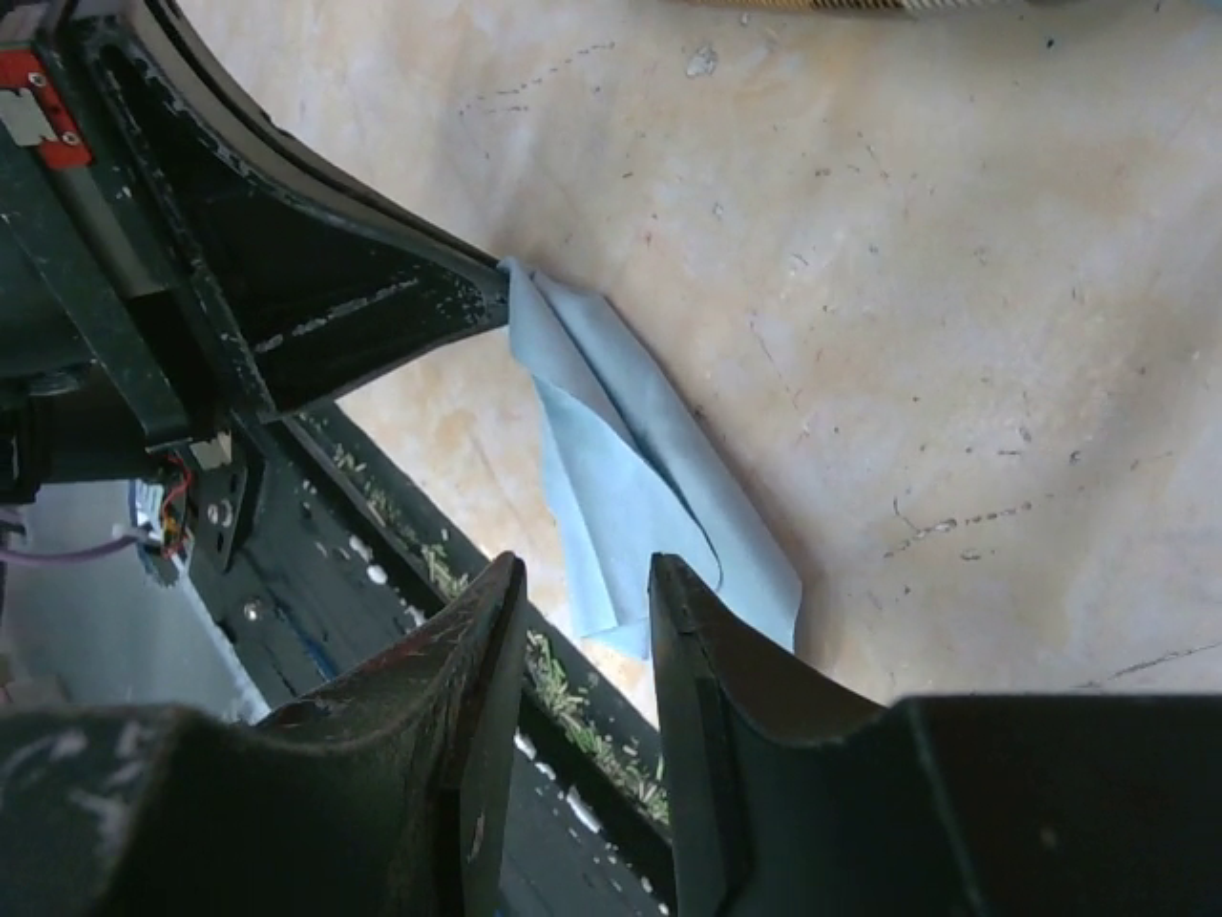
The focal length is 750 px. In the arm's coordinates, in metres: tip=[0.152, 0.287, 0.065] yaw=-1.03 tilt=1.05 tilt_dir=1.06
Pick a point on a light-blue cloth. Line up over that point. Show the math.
Light-blue cloth: pixel (638, 486)
Where the gripper would land: (728, 543)
Offset right in the picture ≈ -0.028 m
Offset up in the picture ≈ 0.013 m
Picture right, in the arm's axes = (cos(yaw), sin(yaw)) = (cos(-1.03), sin(-1.03)) = (0.515, -0.857)
Picture up, in the arm's axes = (-sin(yaw), cos(yaw)) = (0.857, 0.515)
Move = offset right × picture right + offset up × picture up = -0.028 × (0.515, -0.857) + 0.013 × (0.857, 0.515) = (-0.003, 0.031) m
New position = tip + move = (0.152, 0.287) + (-0.003, 0.031) = (0.149, 0.318) m
Distance to move = √((-0.003)² + 0.031²) = 0.031 m
Lined up to begin with (within 0.02 m)? 0.031 ≥ 0.02, so no
